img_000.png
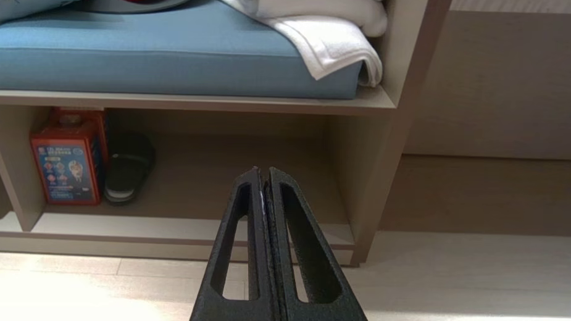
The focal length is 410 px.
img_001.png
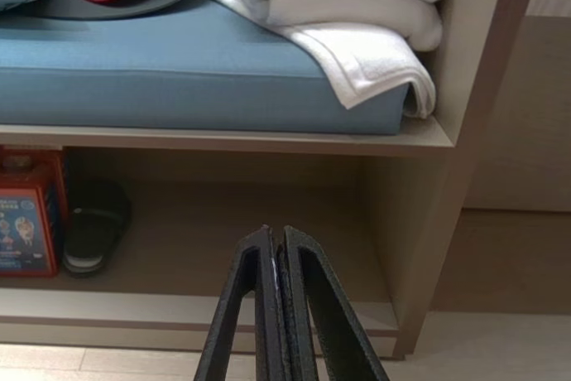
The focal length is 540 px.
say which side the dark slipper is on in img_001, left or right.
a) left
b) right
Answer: a) left
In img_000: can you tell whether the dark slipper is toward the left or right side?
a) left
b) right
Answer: a) left
